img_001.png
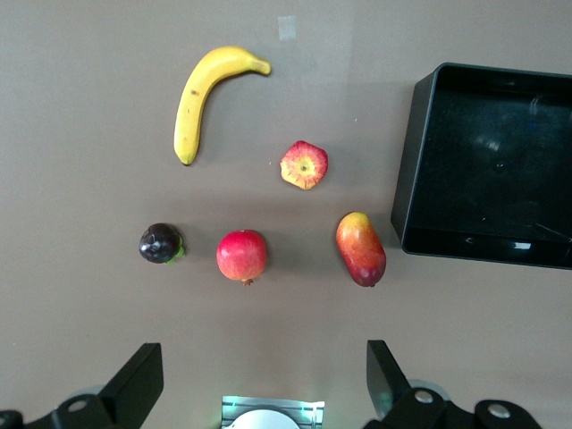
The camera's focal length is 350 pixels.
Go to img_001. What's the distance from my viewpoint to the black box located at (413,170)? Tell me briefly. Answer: The camera is 0.46 m from the black box located at (413,170).
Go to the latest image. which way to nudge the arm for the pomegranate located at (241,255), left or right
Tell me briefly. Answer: I'd say left.
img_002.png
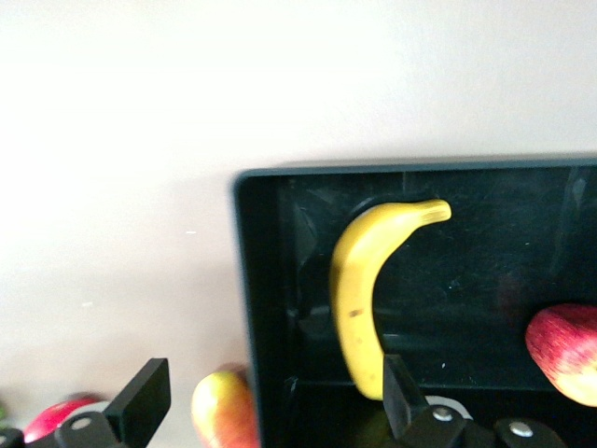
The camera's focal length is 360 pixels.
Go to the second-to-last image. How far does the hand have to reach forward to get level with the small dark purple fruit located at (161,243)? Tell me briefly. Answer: 0.36 m ahead.
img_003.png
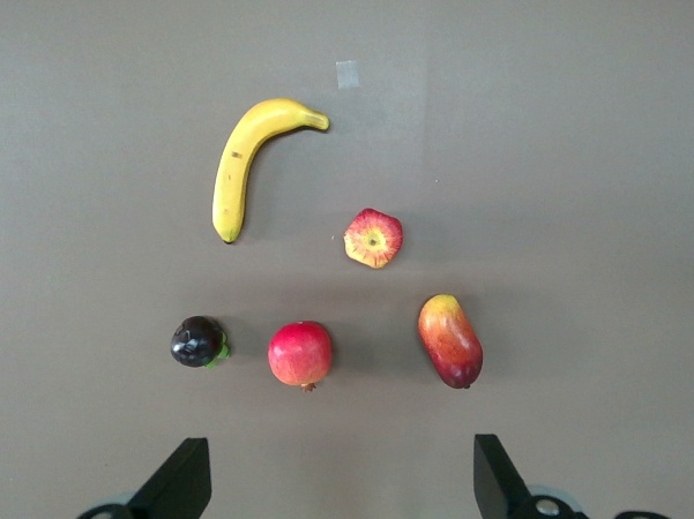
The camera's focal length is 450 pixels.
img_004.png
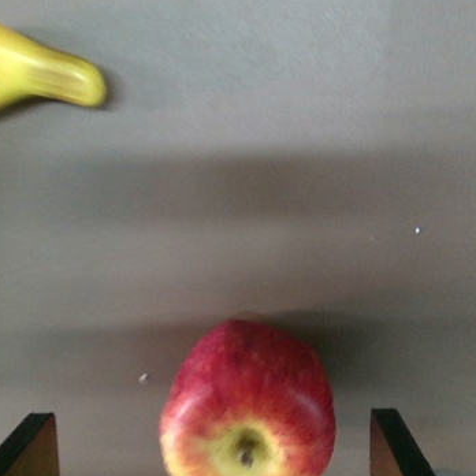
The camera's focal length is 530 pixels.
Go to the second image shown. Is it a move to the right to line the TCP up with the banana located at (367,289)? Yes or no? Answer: yes
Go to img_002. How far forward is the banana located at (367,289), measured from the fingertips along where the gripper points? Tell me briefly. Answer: About 0.13 m along the axis.
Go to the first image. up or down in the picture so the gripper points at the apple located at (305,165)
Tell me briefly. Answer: Looks like up.
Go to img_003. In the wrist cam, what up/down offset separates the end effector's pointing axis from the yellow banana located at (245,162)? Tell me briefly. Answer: About 0.16 m up.
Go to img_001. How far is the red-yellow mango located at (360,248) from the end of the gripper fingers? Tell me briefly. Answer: Around 0.37 m, I'd say.
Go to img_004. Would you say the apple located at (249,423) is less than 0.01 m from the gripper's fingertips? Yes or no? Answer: no
